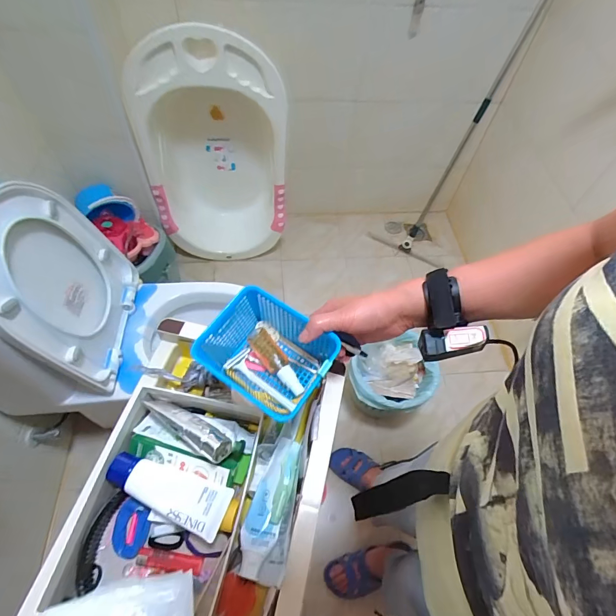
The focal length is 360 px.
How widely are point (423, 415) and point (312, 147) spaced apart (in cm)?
117.6

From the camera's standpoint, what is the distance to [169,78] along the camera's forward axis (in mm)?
1080

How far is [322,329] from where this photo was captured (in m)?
0.408

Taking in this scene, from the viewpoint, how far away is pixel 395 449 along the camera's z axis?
1.242 m

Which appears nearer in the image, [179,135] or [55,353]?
[55,353]

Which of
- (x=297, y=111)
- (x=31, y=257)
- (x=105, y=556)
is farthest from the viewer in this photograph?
(x=297, y=111)

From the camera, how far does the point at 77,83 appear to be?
1.055m

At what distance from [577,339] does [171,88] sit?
1288 millimetres

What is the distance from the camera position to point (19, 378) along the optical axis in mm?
789

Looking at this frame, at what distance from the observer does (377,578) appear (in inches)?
41.06

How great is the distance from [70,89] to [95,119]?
4.11 inches

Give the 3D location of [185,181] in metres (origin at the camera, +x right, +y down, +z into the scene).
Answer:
(-0.530, -0.545, 1.575)

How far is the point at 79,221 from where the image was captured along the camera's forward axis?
858mm

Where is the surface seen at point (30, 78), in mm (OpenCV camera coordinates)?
(-777, -644, 1022)

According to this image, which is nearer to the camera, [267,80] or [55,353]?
[55,353]

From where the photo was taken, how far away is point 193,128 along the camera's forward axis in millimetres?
1341

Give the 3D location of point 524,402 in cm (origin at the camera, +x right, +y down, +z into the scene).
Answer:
(13.3, 5.8, 22.3)

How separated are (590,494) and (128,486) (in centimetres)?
45.7

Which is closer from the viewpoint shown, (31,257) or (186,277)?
(31,257)

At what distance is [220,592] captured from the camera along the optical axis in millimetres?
438

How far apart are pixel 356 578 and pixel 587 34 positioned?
2002 mm

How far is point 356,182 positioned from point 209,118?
83.6 cm

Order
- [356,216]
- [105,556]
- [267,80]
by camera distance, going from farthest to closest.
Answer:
[356,216], [267,80], [105,556]
